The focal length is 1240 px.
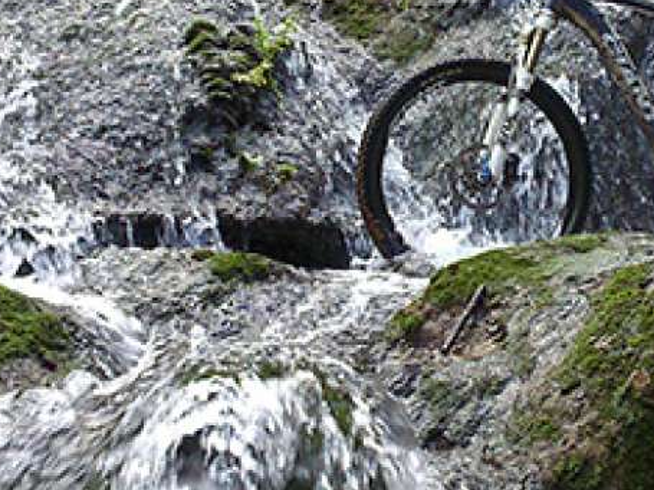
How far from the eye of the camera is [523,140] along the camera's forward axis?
230 inches

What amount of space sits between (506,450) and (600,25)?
9.52 ft

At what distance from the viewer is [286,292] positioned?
5199 millimetres

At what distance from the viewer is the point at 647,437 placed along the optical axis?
130 inches

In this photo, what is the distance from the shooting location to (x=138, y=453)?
305cm

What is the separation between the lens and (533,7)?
227 inches

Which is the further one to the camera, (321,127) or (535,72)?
(321,127)

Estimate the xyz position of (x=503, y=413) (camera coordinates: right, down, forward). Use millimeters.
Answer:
(516, 489, 3620)

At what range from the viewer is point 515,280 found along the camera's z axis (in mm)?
4332

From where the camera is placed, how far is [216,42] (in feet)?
24.2

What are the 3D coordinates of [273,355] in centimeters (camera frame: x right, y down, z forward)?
(-14, 30, 345)

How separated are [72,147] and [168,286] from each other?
1.92 metres

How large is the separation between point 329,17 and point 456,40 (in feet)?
2.99

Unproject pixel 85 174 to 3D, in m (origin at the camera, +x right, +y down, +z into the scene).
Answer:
(-1.28, -0.38, 6.71)

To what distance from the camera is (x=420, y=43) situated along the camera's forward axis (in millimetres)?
7914

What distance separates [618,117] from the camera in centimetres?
715

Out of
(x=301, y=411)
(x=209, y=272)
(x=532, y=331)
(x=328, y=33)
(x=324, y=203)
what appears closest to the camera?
(x=301, y=411)

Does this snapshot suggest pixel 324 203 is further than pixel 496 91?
Yes

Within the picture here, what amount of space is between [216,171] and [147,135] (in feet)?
1.49

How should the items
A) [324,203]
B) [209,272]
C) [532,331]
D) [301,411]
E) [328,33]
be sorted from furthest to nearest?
1. [328,33]
2. [324,203]
3. [209,272]
4. [532,331]
5. [301,411]

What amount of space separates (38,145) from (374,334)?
302cm

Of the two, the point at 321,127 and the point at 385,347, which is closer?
the point at 385,347

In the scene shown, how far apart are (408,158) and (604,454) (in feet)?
9.37
